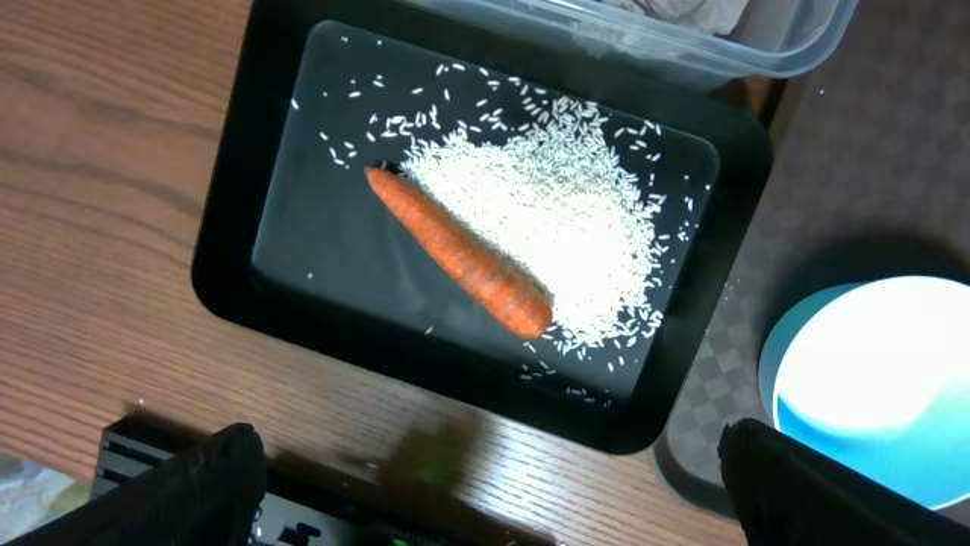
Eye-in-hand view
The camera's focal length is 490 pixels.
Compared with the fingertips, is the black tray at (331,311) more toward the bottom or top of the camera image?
Top
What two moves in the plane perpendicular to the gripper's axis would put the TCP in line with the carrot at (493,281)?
0.3 centimetres to the right; 4.8 centimetres down
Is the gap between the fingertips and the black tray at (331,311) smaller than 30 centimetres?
Yes
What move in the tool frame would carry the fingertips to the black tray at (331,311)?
9.7 centimetres to the left; 8.3 centimetres down; 19.2 centimetres forward
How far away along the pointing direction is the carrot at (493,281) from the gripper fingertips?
16.6 centimetres
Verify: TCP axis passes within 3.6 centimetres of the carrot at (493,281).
No
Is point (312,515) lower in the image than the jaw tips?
Yes
